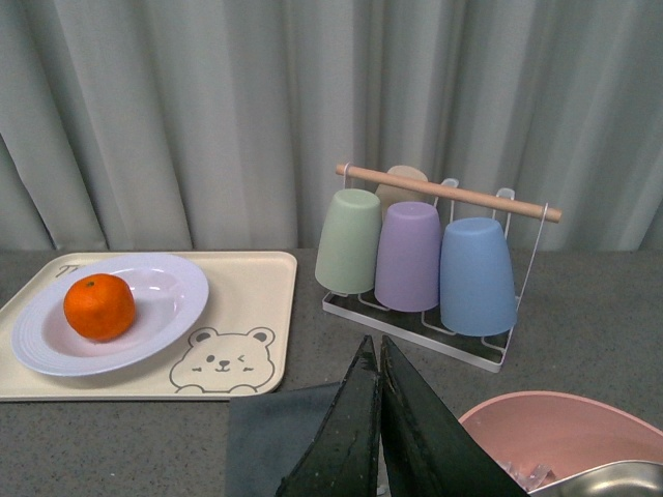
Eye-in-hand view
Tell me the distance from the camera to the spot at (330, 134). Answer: 59.5 cm
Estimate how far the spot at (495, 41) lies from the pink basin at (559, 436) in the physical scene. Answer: 47.4 cm
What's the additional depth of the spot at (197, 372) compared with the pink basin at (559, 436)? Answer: 14.1 cm
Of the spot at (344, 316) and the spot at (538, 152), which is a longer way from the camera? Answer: the spot at (538, 152)
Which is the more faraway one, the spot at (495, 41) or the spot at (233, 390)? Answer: the spot at (495, 41)
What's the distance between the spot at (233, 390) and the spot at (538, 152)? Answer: 55.8 cm
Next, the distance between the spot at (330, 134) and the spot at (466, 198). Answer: 23.8 cm
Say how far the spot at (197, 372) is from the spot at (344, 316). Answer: 19.3 cm
